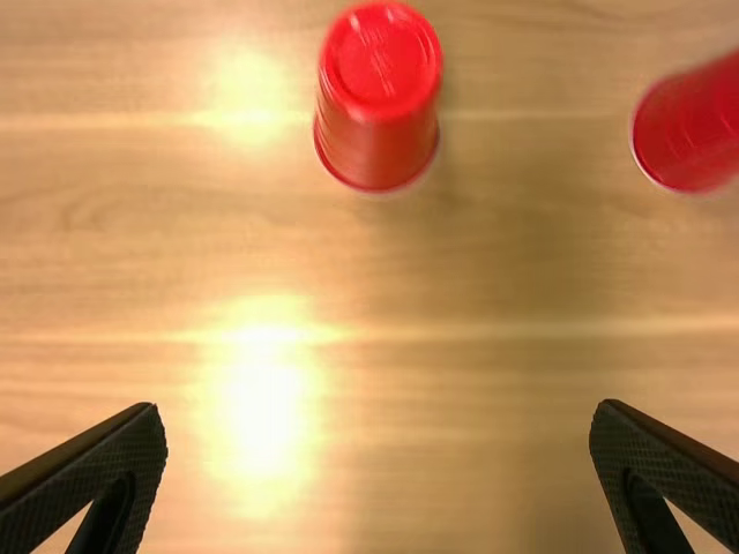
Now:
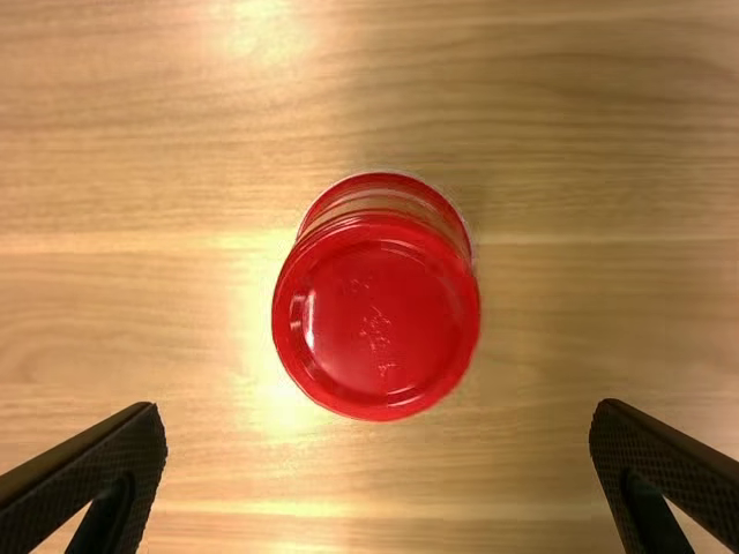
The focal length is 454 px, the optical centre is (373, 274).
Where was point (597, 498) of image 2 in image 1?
[548, 317]
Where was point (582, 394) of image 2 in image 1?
[527, 229]
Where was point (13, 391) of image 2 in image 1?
[82, 238]
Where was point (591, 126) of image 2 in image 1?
[513, 40]
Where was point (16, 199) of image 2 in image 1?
[110, 86]
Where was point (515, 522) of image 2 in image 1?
[486, 342]
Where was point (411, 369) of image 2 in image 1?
[406, 84]
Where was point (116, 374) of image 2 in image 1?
[169, 221]
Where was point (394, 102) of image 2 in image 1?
hidden
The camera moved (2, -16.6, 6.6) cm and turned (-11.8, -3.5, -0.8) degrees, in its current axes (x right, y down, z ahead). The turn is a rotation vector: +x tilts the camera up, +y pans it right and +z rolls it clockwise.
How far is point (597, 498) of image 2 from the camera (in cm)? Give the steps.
In image 1: (548, 317)
Lens distortion: small
Corrected for the turn = (548, 317) rotated by (11.8, 3.5, 0.8) degrees = (581, 226)
Parallax in y = 226 - 498 = -272 px
Pixels from centre = 226 - 274 = -48 px
Depth = (focal length × move down - pixels from centre × move ahead) / parallax = (454 × (-16.6) - (-48) × 6.6) / (-272) = (-7536.4 - (-316.8)) / (-272) = -7219.6 / (-272) = 26.5 cm
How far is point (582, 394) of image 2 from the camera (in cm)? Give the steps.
In image 1: (527, 229)
Lens distortion: small
Corrected for the turn = (527, 229) rotated by (11.8, 3.5, 0.8) degrees = (568, 131)
Parallax in y = 131 - 394 = -263 px
Pixels from centre = 131 - 274 = -143 px
Depth = (focal length × move down - pixels from centre × move ahead) / parallax = (454 × (-16.6) - (-143) × 6.6) / (-263) = (-7536.4 - (-943.8)) / (-263) = -6592.6 / (-263) = 25.1 cm
